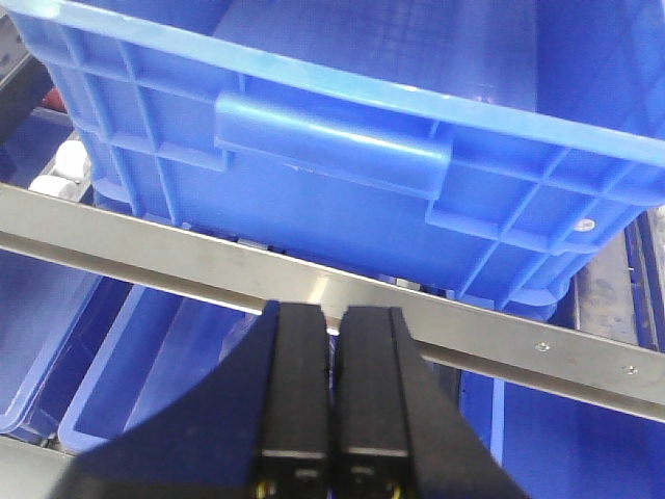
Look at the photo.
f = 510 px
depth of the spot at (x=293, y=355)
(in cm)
about 10.0cm
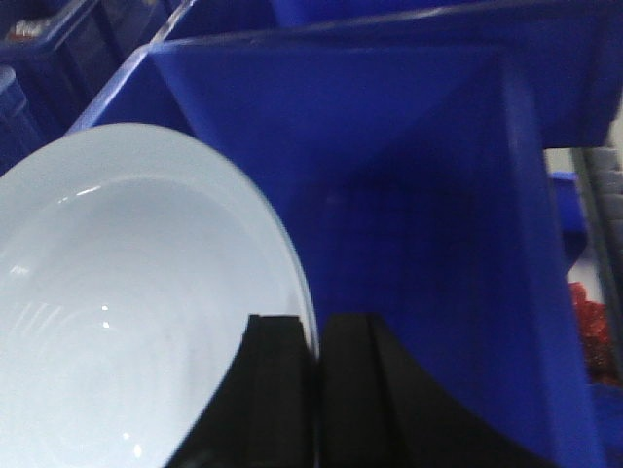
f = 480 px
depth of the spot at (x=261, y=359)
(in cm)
about 9.7cm
